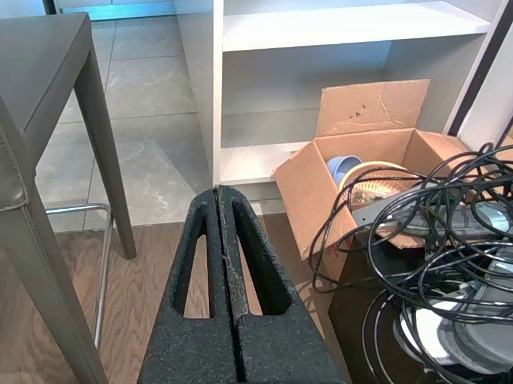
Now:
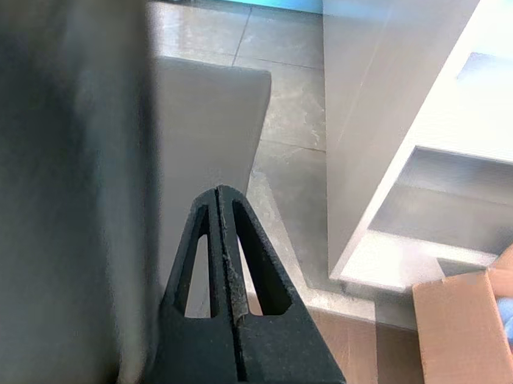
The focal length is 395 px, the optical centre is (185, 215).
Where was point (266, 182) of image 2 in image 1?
[156, 144]
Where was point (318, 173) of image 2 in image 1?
[197, 128]
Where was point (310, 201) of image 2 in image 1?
[194, 148]
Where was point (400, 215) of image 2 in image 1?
[257, 132]
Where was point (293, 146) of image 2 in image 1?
[173, 114]
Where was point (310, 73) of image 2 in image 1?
[175, 58]
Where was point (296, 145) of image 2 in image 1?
[174, 112]
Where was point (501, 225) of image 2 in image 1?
hidden
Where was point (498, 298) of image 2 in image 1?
[327, 158]
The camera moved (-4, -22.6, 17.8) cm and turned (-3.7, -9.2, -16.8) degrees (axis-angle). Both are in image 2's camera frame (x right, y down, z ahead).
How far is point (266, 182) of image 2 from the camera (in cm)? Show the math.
In image 1: (156, 144)
Lens distortion: small
Without the rotation = (156, 144) rotated by (3.7, 9.2, 16.8) degrees = (245, 121)
Parallax in y = 121 - 182 = -61 px
Pixels from centre = 121 - 215 = -94 px
Depth = (focal length * move down - pixels from centre * move ahead) / parallax = (395 * (-22.6) - (-94) * 17.8) / (-61) = (-8927 - (-1673.2)) / (-61) = -7253.8 / (-61) = 118.9 cm
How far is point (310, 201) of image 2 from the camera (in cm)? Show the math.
In image 1: (194, 148)
Lens distortion: small
Without the rotation = (194, 148) rotated by (3.7, 9.2, 16.8) degrees = (282, 135)
Parallax in y = 135 - 201 = -66 px
Pixels from centre = 135 - 215 = -80 px
Depth = (focal length * move down - pixels from centre * move ahead) / parallax = (395 * (-22.6) - (-80) * 17.8) / (-66) = (-8927 - (-1424)) / (-66) = -7503 / (-66) = 113.7 cm
